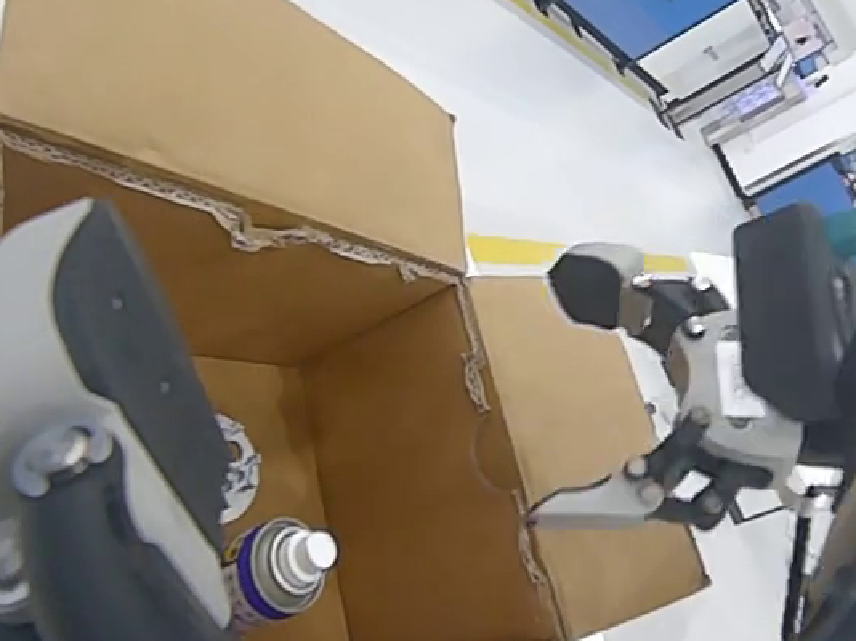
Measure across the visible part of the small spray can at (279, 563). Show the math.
Actual size ≈ 4.3 cm
Edges: (269, 521), (292, 615)
Size in pixels = sqrt((292 - 269)^2 + (615 - 521)^2) = 97 px
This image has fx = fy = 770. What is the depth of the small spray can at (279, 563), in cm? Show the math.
Distance from the camera = focal length * actual size / size in pixels = 770 * 4.3 / 97 = 34.1 cm
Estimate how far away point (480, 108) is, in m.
2.881
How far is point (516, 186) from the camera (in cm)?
283.1
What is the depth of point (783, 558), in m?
3.328
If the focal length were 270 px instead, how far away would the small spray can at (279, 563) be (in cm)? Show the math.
Distance from the camera = focal length * actual size / size in pixels = 270 * 4.3 / 97 = 12.0 cm
